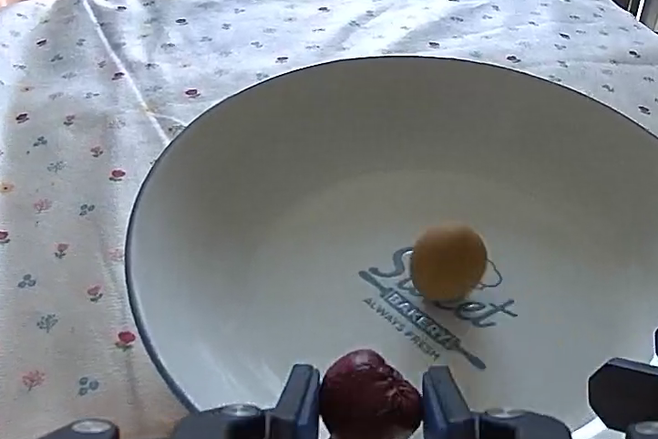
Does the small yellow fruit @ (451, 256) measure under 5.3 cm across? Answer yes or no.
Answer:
yes
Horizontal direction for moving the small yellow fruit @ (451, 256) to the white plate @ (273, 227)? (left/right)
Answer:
left
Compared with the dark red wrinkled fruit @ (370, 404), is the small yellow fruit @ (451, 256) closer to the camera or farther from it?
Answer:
farther
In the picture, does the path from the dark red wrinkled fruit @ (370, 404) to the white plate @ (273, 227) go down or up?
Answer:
up
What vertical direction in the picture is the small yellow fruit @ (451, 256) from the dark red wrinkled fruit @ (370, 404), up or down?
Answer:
up
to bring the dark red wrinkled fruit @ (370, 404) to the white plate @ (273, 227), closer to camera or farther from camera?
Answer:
farther
